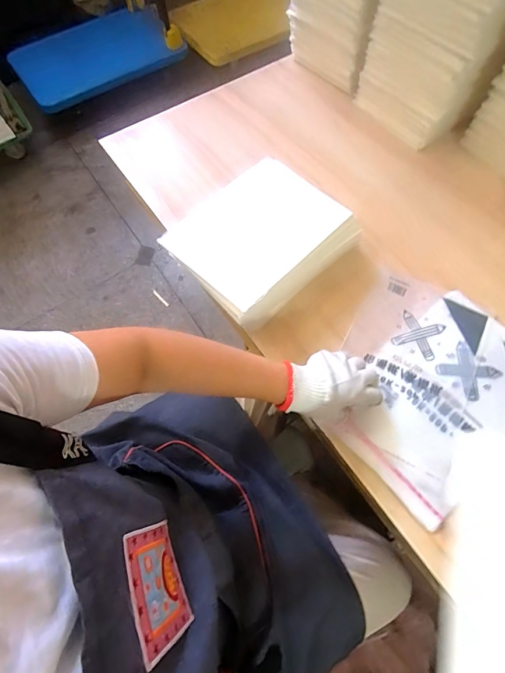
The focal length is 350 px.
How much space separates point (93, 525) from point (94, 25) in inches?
106.67

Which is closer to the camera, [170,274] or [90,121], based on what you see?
[170,274]

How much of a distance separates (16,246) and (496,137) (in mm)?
1869

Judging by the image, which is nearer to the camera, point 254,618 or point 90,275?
point 254,618

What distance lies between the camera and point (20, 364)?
24.6 centimetres

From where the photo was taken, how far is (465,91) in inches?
25.08

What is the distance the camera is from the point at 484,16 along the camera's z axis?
1.663 ft

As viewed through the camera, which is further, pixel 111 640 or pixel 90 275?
pixel 90 275

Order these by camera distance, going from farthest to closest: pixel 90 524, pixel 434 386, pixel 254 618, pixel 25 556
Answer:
pixel 434 386, pixel 254 618, pixel 90 524, pixel 25 556

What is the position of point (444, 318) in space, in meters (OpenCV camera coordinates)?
(0.316, -0.029, 0.581)

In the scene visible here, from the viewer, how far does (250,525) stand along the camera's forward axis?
52.8 cm

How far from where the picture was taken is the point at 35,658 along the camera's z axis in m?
0.170

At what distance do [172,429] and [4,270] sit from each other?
4.715 feet

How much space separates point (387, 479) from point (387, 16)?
76.9 cm

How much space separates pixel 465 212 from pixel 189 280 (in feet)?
3.720

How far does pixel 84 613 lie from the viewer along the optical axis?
0.646 ft

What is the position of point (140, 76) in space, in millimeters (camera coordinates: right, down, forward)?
(-637, -1481, 2010)

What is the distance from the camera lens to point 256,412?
0.652 m

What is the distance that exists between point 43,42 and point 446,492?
2519mm

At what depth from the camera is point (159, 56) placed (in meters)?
1.978

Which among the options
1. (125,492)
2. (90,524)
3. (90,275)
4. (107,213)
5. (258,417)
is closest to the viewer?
(90,524)

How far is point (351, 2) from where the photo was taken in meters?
0.675

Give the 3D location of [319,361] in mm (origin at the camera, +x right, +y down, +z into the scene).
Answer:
(91, 34, 478)
